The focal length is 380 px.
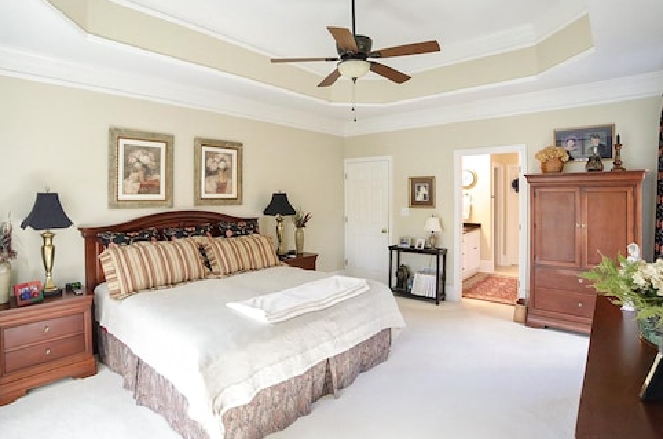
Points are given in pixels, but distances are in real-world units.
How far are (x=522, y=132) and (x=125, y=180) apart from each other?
4671 millimetres

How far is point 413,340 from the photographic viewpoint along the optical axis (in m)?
4.10

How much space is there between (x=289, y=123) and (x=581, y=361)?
4174 millimetres

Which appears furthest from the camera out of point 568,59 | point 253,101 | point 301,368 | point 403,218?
point 403,218

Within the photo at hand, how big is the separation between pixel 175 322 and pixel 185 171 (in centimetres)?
220

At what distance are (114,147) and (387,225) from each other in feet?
13.1

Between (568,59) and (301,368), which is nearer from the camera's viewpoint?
(301,368)

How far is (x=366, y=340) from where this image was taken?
3.35 metres

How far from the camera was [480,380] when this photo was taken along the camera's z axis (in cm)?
334

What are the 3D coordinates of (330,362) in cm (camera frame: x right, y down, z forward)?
(-2, 105, 292)

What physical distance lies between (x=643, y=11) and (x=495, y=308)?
3641 mm

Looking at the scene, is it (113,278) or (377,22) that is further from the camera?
(377,22)

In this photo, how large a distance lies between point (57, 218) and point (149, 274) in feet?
2.83

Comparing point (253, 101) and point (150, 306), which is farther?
point (253, 101)

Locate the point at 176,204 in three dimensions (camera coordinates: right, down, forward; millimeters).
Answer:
(-1754, -173, 4128)

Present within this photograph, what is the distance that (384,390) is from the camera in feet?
10.2

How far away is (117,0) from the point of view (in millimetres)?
2841

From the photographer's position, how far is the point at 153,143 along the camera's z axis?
383 cm

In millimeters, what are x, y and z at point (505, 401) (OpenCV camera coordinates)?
(1243, 1312, 3035)

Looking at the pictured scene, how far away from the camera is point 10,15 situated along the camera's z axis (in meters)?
2.32

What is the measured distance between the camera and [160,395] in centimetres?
255

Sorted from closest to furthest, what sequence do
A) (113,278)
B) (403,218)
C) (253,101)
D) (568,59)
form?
(113,278) → (568,59) → (253,101) → (403,218)

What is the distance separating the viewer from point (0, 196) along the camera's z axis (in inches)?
113
